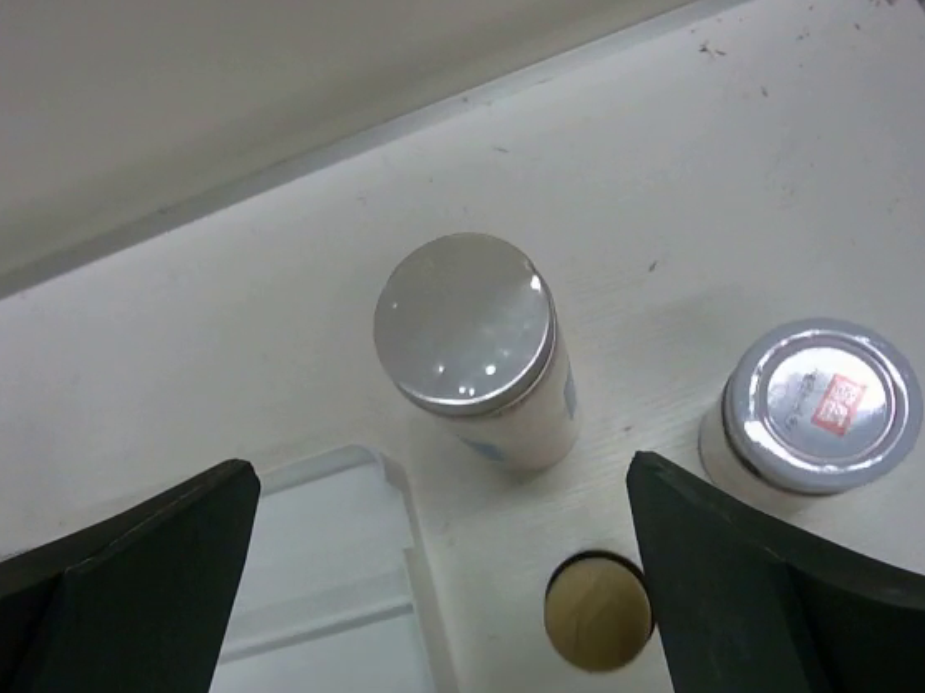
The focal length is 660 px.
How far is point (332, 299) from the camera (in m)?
0.388
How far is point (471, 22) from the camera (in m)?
0.377
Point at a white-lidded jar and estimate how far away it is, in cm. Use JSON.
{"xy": [818, 413], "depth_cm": 22.3}
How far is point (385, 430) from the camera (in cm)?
35.8
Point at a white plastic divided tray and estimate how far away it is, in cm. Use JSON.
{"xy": [324, 692], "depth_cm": 32.8}
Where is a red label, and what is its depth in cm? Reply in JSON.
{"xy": [844, 393], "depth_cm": 22.2}
